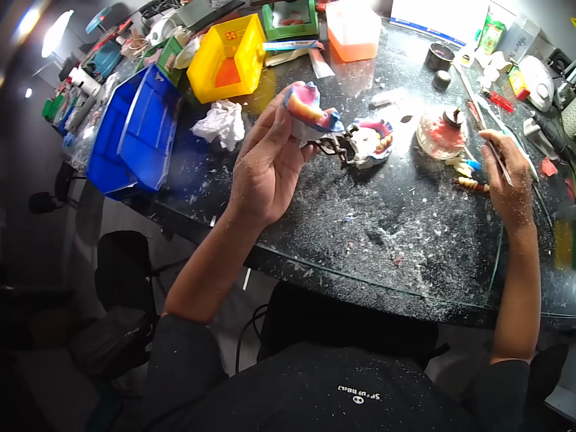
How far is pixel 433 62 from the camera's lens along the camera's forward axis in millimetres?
259

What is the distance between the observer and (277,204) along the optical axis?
0.229 metres

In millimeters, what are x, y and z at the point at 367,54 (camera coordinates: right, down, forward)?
(130, -286, 294)

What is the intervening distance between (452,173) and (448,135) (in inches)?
2.58

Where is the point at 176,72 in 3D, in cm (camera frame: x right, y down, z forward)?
(-26.9, -32.2, 38.1)

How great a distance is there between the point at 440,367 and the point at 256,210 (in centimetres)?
128.9

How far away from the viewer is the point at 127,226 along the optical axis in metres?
1.293

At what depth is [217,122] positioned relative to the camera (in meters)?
0.312

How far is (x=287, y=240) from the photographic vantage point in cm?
28.6

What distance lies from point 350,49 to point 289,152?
9.55 inches

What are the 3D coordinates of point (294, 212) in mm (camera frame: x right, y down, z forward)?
(8, -5, 290)

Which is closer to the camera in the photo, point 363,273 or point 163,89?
point 363,273

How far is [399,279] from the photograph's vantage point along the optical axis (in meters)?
0.246

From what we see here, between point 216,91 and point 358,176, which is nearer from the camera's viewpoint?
point 358,176

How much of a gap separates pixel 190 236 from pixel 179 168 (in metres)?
0.118

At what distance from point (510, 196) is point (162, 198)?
514 mm

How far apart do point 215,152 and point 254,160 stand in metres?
0.186

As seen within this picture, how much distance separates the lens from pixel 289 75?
1.095 feet

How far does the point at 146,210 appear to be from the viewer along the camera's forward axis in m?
0.354

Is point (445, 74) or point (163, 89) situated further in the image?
point (163, 89)

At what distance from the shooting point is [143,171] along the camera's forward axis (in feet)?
0.952
